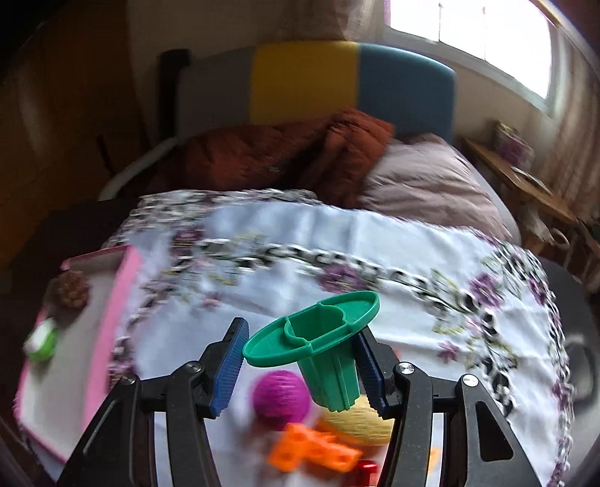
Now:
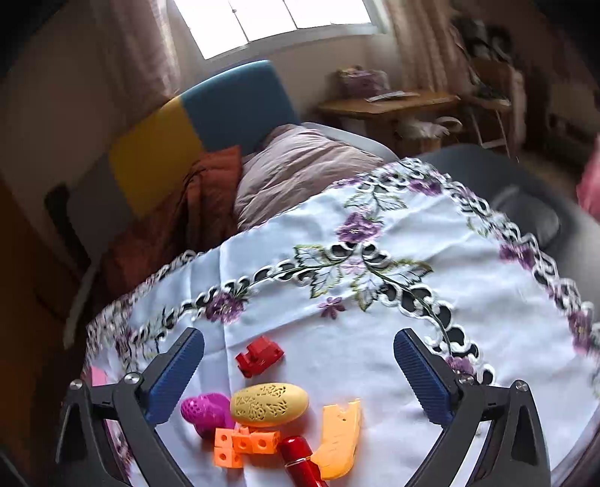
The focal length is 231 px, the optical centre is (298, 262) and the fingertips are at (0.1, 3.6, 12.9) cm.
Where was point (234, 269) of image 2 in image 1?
[367, 249]
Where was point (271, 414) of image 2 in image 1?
[369, 434]
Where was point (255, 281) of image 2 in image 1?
[389, 278]
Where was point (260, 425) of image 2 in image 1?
[347, 439]
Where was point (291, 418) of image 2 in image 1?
[379, 444]
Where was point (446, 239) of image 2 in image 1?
[534, 349]
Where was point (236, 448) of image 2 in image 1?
[305, 452]
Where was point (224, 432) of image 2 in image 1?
[300, 432]
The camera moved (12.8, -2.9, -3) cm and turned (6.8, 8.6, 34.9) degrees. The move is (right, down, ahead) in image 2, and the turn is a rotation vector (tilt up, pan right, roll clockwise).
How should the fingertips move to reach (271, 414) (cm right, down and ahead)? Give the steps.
In image 1: (369, 434)
Lens distortion: too large to triangulate
Depth: about 16.0 cm
Right of the camera: about -2.3 cm
Down from the camera: about 12.6 cm
Offset = (right, down, depth) - fingertips = (-2.3, 12.6, 16.0) - (0.1, 3.6, 12.9) = (-2.4, 9.0, 3.1) cm
Between the fingers? no
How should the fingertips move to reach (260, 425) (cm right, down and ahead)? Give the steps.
In image 1: (347, 439)
Lens distortion: too large to triangulate
Depth: about 16.0 cm
Right of the camera: about -3.3 cm
Down from the camera: about 14.0 cm
Offset = (right, down, depth) - fingertips = (-3.3, 14.0, 16.0) - (0.1, 3.6, 12.9) = (-3.4, 10.4, 3.1) cm
Between the fingers? no
